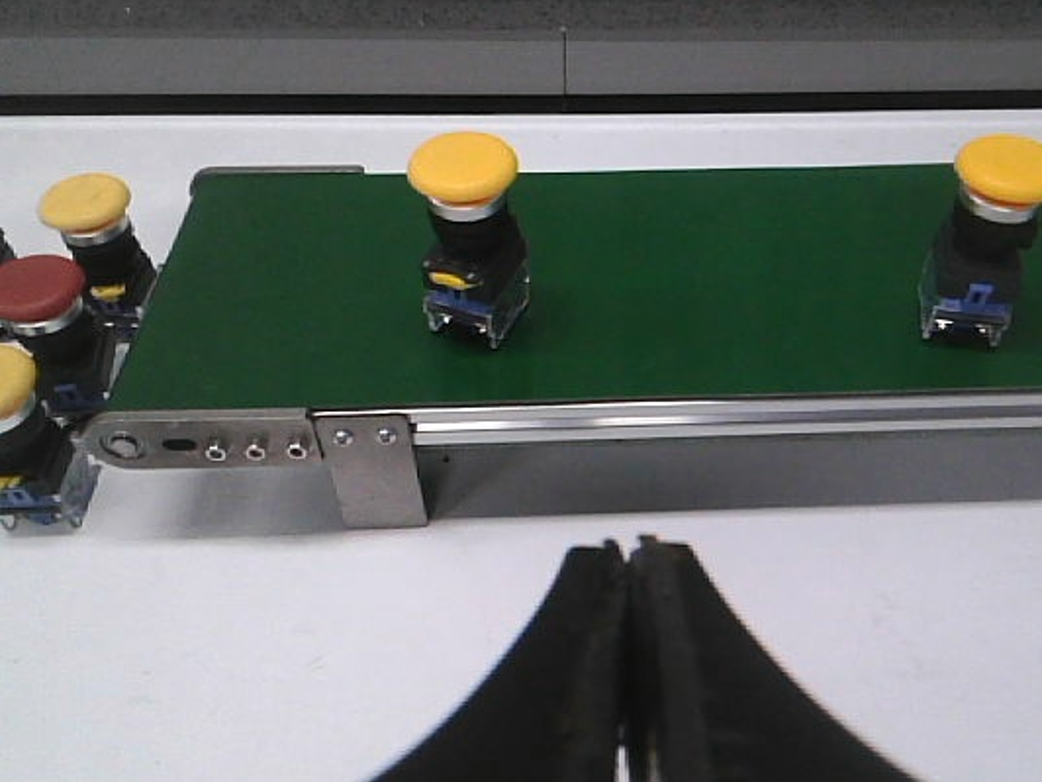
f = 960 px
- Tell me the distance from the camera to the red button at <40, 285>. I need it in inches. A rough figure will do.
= 15
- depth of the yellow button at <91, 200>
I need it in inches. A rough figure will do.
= 17
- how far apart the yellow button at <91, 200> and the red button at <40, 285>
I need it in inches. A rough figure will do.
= 2
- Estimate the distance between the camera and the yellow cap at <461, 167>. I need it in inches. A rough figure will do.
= 13
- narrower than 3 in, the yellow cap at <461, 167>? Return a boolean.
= True
